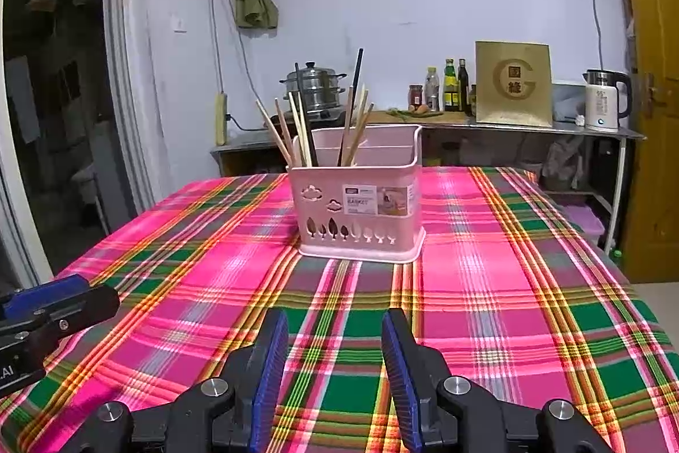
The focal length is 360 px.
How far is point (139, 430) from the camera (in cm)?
6.3
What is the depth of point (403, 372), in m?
0.09
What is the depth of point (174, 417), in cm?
6.5
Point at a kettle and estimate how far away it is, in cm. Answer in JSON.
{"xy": [601, 115], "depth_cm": 98.1}
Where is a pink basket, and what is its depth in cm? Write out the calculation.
Pixel: (361, 211)
Endpoints: (293, 197), (419, 193)
Apparent span = √((419 − 293)² + (197 − 193)²) = 126 px
Real span ≈ 14.3 cm
Depth = focal length × real span / apparent span = 360 × 14.3 / 126 = 40.9 cm
